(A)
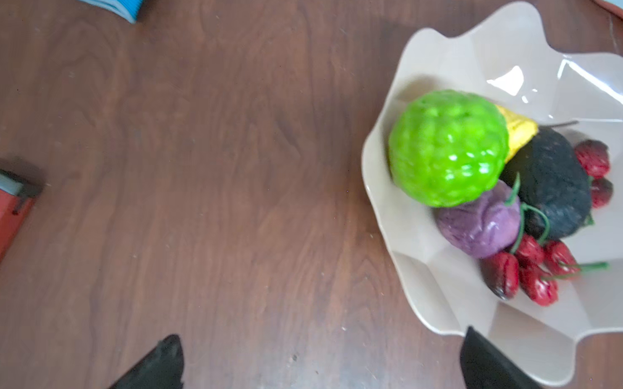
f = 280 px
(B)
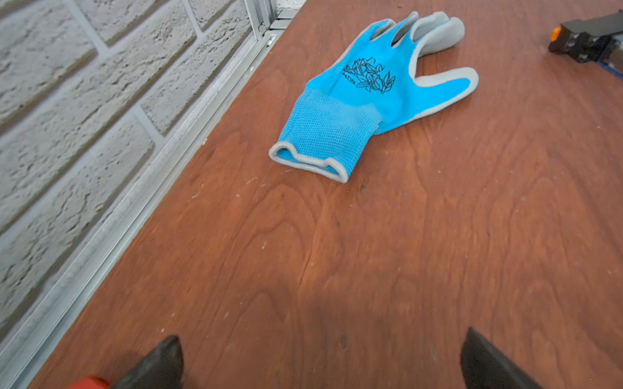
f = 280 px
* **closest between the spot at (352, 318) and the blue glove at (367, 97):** The spot at (352, 318)
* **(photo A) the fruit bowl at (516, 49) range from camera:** 230 mm
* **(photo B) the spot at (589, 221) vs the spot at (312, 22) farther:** The spot at (312, 22)
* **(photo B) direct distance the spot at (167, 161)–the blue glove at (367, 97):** 204 mm
